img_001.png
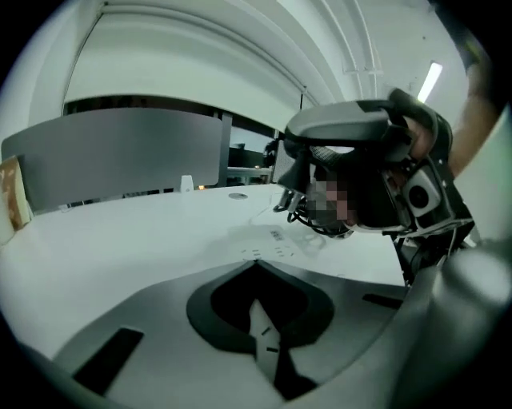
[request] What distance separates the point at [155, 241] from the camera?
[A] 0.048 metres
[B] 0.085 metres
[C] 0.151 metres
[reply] C
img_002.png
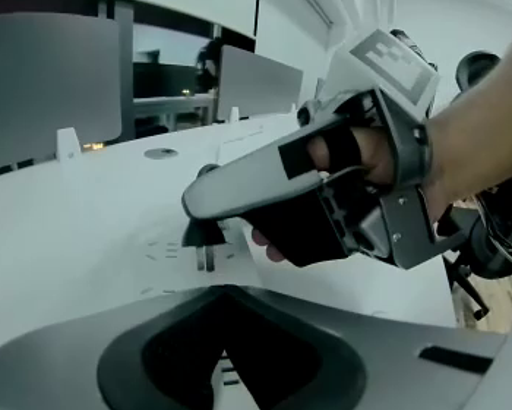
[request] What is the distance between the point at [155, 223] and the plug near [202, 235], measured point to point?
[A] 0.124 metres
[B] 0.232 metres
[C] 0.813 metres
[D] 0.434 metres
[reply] A
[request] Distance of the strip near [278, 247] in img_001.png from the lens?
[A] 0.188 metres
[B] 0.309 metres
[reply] A
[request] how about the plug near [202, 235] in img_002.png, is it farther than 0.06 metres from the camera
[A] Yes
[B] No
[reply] A
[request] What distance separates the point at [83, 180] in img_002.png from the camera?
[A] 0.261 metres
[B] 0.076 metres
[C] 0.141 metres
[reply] A
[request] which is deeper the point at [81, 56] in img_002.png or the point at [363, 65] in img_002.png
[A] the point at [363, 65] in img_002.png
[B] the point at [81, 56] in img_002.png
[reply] B
